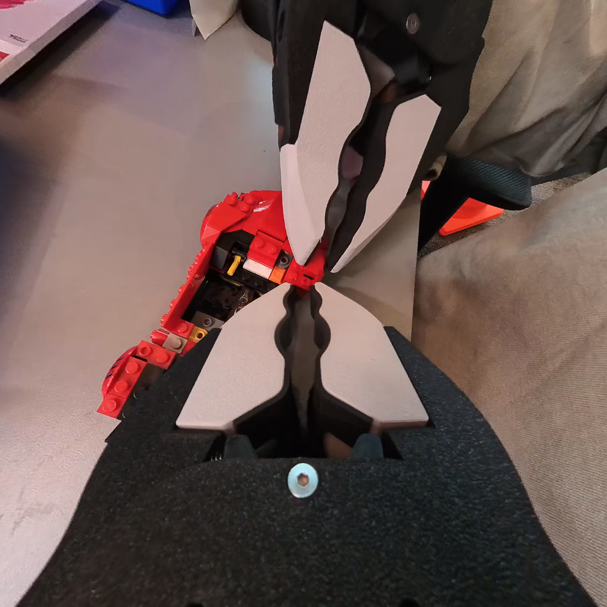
### the depth at the point at [564, 15]?
Close to 0.160 m.

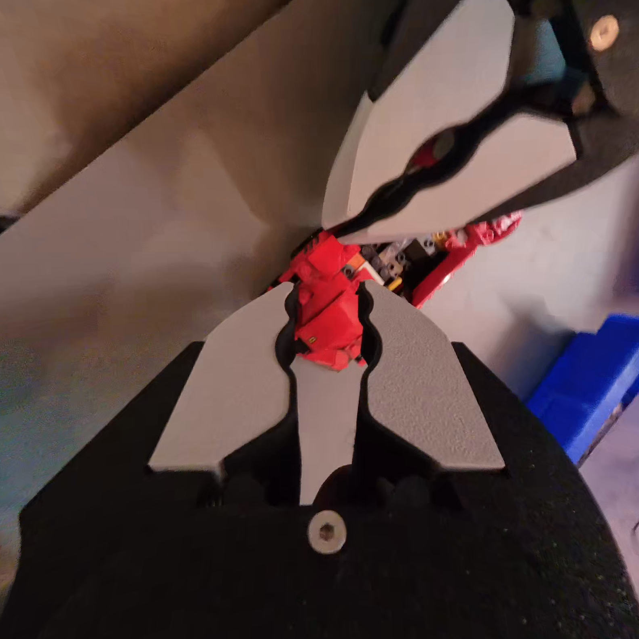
### the depth at the point at [340, 414]?
Close to 0.202 m.

